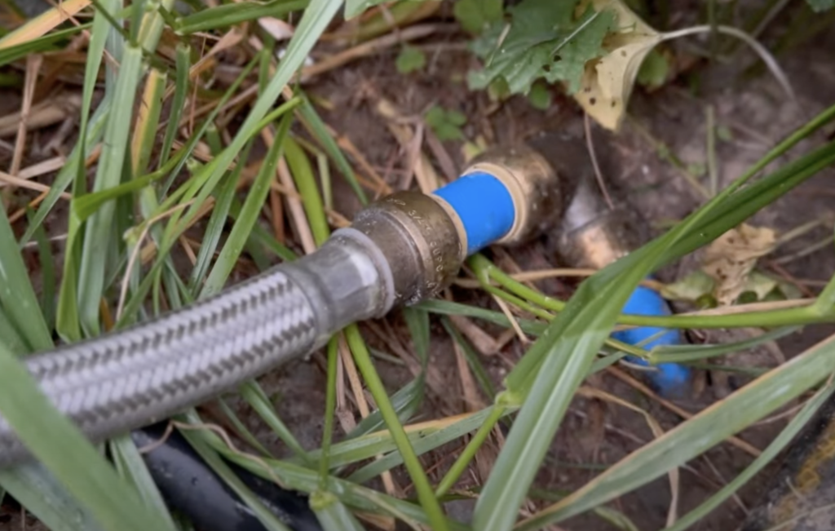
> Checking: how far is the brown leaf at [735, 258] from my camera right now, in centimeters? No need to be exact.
43 centimeters
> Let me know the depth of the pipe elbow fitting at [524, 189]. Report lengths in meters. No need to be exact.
0.41 meters
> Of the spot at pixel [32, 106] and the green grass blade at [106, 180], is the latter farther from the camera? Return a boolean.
false
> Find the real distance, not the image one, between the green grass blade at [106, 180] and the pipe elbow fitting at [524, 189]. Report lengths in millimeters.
136 millimeters
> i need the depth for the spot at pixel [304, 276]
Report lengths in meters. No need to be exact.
0.36 meters
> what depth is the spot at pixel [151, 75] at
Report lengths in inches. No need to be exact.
15 inches
